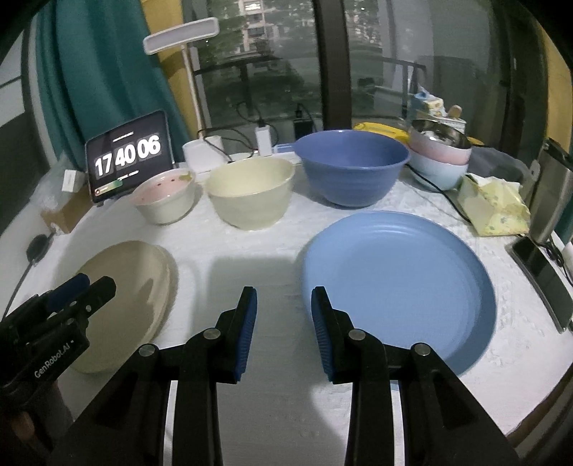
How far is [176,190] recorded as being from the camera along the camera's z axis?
1.191ft

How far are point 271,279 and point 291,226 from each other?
0.088m

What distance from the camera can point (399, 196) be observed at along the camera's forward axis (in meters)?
0.314

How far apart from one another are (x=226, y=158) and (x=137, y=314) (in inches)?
15.05

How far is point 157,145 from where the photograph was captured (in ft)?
1.391

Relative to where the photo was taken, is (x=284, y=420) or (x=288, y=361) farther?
(x=288, y=361)

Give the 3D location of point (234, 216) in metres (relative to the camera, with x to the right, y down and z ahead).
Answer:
(-0.059, -0.022, 0.262)

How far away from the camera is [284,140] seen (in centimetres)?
61.8

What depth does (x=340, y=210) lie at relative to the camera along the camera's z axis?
0.303 meters

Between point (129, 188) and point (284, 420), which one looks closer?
point (284, 420)

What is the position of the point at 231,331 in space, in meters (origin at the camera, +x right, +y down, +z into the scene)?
(-0.021, 0.039, 0.080)

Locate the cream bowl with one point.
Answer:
(251, 194)

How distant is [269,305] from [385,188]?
19.7 centimetres

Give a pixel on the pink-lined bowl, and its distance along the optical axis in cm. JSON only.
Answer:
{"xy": [167, 199], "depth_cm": 27.6}

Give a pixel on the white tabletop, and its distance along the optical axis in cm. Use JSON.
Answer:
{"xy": [272, 251], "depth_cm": 25.6}

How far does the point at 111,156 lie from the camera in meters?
0.392

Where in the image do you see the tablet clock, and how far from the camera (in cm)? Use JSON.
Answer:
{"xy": [127, 158], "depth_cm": 40.7}

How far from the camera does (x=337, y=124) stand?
534 millimetres

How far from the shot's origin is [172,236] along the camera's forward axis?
29.8 centimetres

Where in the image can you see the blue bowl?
[353,167]

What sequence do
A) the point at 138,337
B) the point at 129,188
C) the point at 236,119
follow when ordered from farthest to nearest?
the point at 236,119 > the point at 129,188 > the point at 138,337

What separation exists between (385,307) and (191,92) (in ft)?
1.657

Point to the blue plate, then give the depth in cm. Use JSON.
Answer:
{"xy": [398, 283], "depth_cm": 19.2}
